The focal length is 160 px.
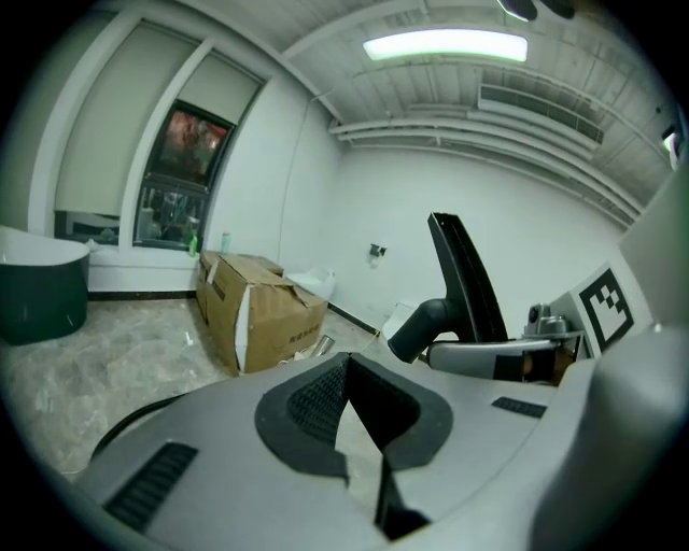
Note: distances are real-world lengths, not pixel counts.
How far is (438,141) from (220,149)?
2.465 m

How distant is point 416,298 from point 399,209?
3.643ft

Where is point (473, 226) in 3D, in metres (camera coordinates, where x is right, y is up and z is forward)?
(1.388, 0.510, 1.497)

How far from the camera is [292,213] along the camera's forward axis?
6.558 ft

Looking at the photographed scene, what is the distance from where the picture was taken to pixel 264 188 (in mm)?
1585

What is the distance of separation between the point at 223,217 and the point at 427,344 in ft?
6.166

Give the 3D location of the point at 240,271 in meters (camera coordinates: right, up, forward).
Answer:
(-0.595, 0.004, 0.809)

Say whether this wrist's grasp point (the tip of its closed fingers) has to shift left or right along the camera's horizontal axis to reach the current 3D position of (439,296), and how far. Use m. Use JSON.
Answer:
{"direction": "right", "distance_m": 1.035}

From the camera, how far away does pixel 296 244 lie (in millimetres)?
2207

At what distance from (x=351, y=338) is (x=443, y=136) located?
8.298 ft

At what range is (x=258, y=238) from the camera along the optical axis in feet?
5.719

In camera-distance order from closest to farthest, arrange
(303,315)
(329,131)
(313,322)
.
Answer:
(303,315) → (313,322) → (329,131)

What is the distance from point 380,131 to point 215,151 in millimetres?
1956

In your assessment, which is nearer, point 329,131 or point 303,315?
point 303,315

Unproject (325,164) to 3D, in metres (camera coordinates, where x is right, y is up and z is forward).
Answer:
(-0.319, 1.591, 2.107)

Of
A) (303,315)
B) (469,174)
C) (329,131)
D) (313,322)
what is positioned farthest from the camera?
(329,131)

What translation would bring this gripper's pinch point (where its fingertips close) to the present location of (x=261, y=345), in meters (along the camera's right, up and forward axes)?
(-0.529, -0.391, 0.754)

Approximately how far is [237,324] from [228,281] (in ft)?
0.826

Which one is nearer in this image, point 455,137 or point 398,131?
point 455,137

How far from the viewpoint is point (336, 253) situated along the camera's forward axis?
229.6 centimetres

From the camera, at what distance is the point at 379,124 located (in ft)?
4.993

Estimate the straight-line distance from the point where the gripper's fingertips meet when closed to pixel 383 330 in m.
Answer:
1.267

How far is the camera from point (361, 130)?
6.028 feet

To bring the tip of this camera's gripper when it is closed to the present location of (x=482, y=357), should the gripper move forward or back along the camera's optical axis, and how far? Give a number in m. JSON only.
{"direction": "back", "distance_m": 0.024}

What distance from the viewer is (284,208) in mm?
1882

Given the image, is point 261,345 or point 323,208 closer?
point 261,345

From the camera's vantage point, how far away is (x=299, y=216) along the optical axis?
2.103 metres
